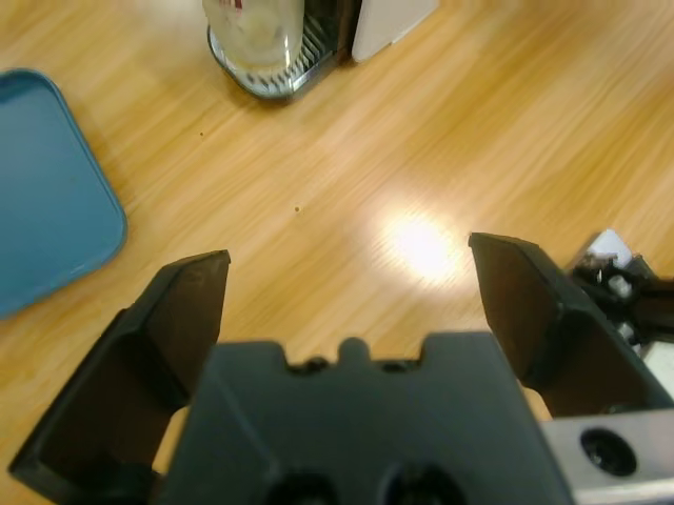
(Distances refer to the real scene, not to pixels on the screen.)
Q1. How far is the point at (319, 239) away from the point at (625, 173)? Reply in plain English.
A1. The segment joining the point at (319, 239) and the point at (625, 173) has a length of 33 cm.

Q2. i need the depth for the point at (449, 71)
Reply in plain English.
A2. In this image, the depth of the point at (449, 71) is roughly 30 cm.

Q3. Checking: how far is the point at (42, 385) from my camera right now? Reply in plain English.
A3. Seen from the camera, the point at (42, 385) lies at a depth of 24 cm.

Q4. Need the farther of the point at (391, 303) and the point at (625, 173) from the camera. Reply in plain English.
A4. For the point at (391, 303) versus the point at (625, 173), the deeper object is the point at (625, 173).

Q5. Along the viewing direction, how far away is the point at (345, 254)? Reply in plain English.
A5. Looking through the camera, the point at (345, 254) is about 28 cm away.

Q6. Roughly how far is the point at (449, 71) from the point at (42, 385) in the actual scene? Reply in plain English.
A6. Measured in 3D, the distance from the point at (449, 71) to the point at (42, 385) is 44 cm.

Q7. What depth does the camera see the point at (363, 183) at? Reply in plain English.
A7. The range from the camera to the point at (363, 183) is 28 cm.

